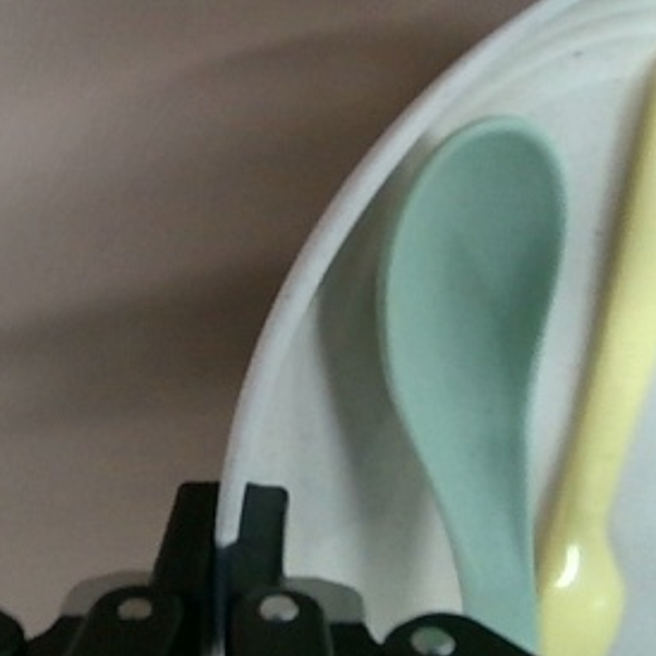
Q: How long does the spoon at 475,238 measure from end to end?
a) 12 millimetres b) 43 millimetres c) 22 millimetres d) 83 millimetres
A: d)
